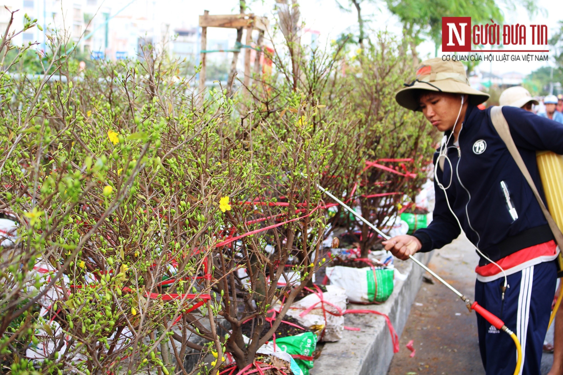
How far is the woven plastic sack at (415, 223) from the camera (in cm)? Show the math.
Endpoints: (401, 219), (427, 219)
Actual size ≈ 28.6 cm
Size in pixels = 427 - 401 = 26 px
Focal length ≈ 490 px
Distance from the camera = focal length × actual size / size in pixels = 490 × 28.6 / 26 = 539.0 cm
